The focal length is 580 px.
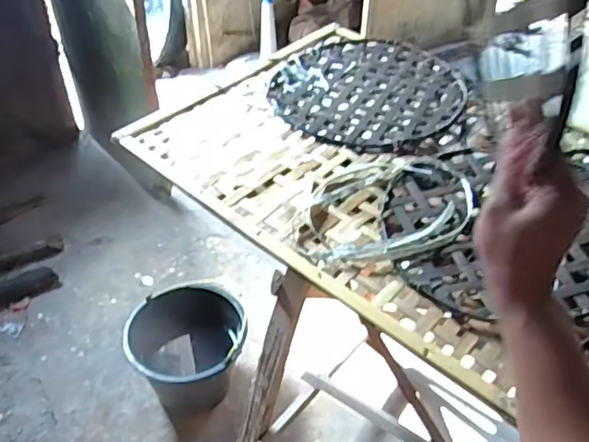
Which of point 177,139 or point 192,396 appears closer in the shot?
point 177,139

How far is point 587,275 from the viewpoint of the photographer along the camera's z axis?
0.787m

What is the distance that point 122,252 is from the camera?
7.080 feet

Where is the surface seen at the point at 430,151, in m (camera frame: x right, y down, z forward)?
(0.241, -0.124, 1.027)

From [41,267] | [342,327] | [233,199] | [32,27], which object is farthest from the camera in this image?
[32,27]

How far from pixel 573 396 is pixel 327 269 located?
1.603 feet

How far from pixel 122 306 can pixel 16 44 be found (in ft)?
3.904

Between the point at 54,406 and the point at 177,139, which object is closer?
the point at 177,139

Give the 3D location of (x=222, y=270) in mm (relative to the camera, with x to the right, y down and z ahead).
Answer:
(-266, 183, 2140)

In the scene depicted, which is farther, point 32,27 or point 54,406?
point 32,27

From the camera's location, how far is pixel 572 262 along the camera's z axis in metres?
0.808

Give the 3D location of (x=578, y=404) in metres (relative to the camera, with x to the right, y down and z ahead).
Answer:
(0.183, 0.118, 0.374)

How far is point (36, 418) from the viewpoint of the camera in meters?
1.670

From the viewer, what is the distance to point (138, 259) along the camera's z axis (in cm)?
211.5

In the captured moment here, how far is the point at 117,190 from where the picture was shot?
247.4 cm

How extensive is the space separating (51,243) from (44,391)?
0.642m

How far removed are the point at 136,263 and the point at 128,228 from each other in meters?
0.241

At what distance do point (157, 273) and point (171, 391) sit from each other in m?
0.556

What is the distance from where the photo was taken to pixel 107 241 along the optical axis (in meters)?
2.231

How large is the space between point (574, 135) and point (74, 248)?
1815 millimetres

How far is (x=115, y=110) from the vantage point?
2.252 m

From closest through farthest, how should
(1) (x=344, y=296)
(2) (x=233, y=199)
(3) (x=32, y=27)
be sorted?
(1) (x=344, y=296) → (2) (x=233, y=199) → (3) (x=32, y=27)

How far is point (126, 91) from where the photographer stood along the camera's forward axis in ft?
6.868
